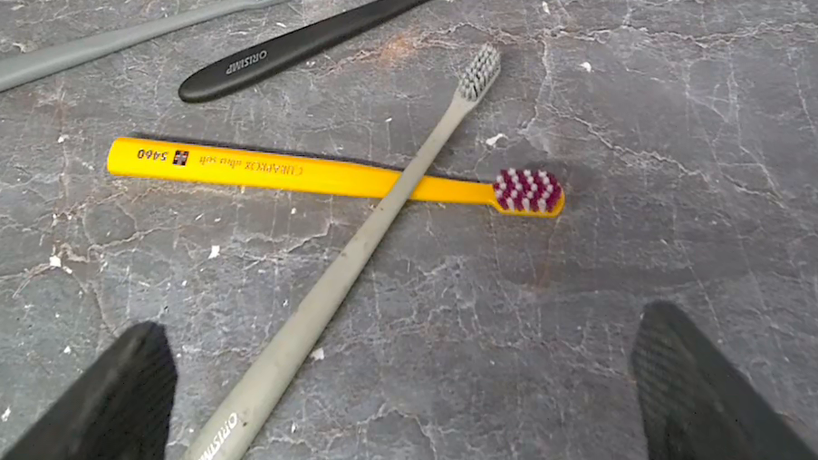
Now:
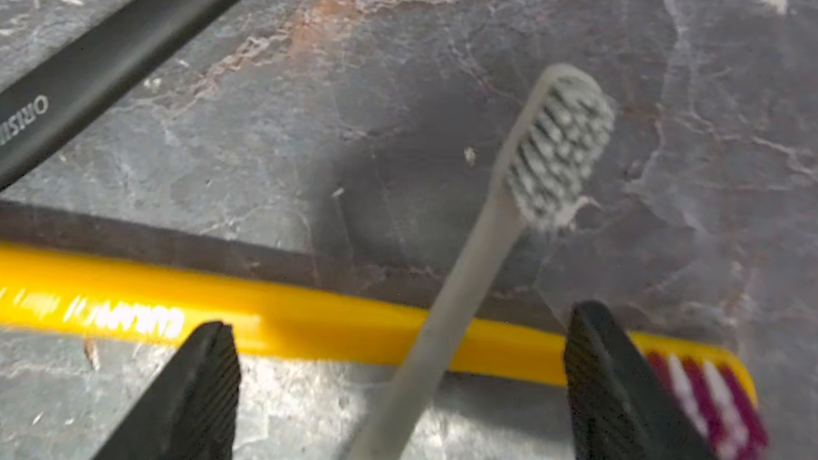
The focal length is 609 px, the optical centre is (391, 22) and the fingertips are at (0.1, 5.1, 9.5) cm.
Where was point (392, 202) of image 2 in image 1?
[413, 127]
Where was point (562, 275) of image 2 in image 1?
[486, 167]
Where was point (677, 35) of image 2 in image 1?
[546, 73]
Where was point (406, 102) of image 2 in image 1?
[427, 85]
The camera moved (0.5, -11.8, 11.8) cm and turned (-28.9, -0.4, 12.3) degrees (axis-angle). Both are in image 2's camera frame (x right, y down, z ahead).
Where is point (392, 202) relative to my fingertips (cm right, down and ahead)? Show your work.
In image 1: (413, 127)
Lens distortion: small
Corrected for the turn = (413, 127) rotated by (28.9, 0.4, -12.3) degrees = (407, -195)
Shift in y = -195 - 202 = -397 px
Pixels from centre = -195 - 22 = -217 px
Depth = (focal length × move down - pixels from centre × move ahead) / shift = (609 × (-11.8) - (-217) × 11.8) / (-397) = (-7186.2 - (-2560.6)) / (-397) = -4625.6 / (-397) = 11.7 cm
Right of the camera ≈ 0.0 cm
Down from the camera ≈ 3.2 cm
From the fingertips = (right, down, depth) - fingertips = (0.0, 3.2, 11.7) - (0.1, 5.1, 9.5) = (-0.1, -1.9, 2.2) cm
Would the fingertips close on that exact spot? no
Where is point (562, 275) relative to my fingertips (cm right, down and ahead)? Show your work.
In image 1: (486, 167)
Lens distortion: small
Corrected for the turn = (486, 167) rotated by (28.9, 0.4, -12.3) degrees = (487, -170)
Shift in y = -170 - 275 = -445 px
Pixels from centre = -170 - 22 = -192 px
Depth = (focal length × move down - pixels from centre × move ahead) / shift = (609 × (-11.8) - (-192) × 11.8) / (-445) = (-7186.2 - (-2265.6)) / (-445) = -4920.6 / (-445) = 11.1 cm
Right of the camera ≈ 3.1 cm
Down from the camera ≈ 4.3 cm
From the fingertips = (right, down, depth) - fingertips = (3.1, 4.3, 11.1) - (0.1, 5.1, 9.5) = (3.0, -0.8, 1.6) cm
Would the fingertips close on that exact spot? no
